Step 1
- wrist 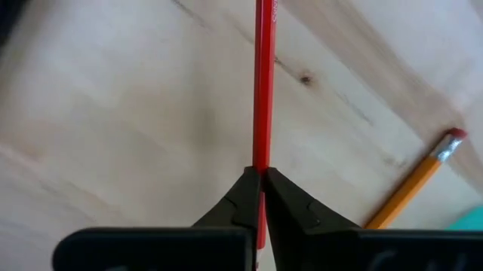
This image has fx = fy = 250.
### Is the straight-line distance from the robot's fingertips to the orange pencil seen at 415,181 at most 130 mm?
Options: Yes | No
Yes

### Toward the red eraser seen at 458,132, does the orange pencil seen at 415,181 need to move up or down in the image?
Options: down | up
up

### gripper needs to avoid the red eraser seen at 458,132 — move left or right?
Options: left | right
left

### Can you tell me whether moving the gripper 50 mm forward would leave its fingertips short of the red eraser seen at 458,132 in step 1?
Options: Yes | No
No

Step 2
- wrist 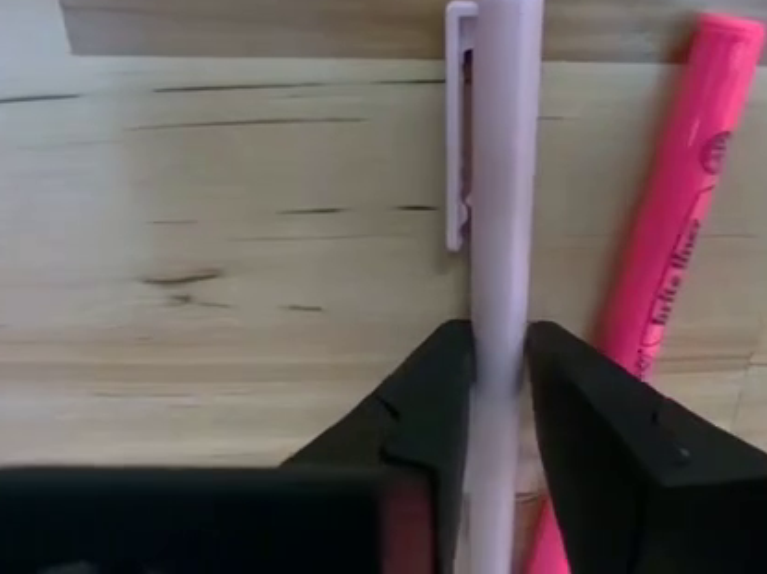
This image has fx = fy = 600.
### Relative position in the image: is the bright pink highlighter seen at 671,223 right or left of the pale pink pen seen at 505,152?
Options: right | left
right

